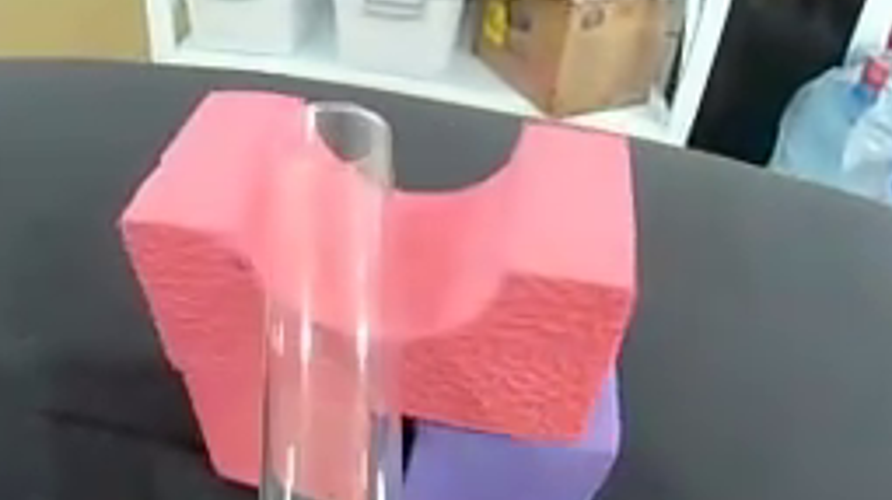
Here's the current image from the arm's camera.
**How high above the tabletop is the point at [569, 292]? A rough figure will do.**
about 76 millimetres

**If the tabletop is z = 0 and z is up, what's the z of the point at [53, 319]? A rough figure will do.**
about 0 millimetres

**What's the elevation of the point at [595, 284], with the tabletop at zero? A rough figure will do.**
about 78 millimetres

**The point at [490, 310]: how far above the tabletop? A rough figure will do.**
about 70 millimetres

